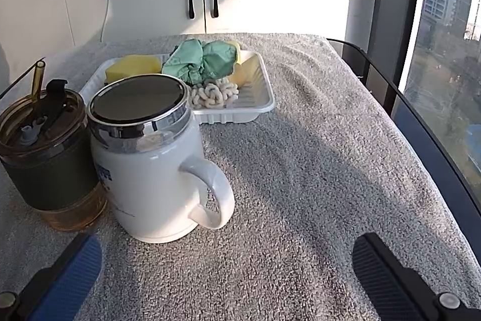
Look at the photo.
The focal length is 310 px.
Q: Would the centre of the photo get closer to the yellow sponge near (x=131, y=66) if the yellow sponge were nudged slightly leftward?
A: no
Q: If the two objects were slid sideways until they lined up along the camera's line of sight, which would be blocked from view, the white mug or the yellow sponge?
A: the yellow sponge
